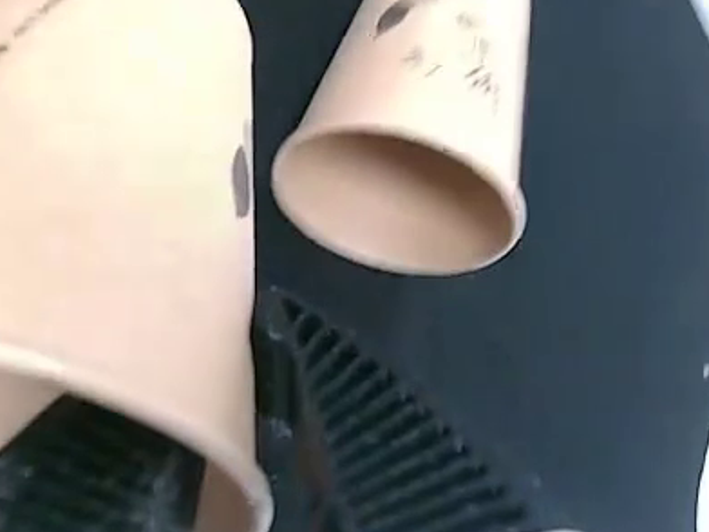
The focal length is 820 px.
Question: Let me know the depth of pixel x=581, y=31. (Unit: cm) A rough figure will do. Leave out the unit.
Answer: 45

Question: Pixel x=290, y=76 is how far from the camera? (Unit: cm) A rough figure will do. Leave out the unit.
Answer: 27

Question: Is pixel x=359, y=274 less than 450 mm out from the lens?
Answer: yep

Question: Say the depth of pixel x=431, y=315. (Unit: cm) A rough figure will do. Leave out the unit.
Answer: 35

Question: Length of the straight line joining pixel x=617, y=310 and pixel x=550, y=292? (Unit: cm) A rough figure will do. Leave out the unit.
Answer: 9

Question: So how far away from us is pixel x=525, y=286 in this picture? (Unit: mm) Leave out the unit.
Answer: 414

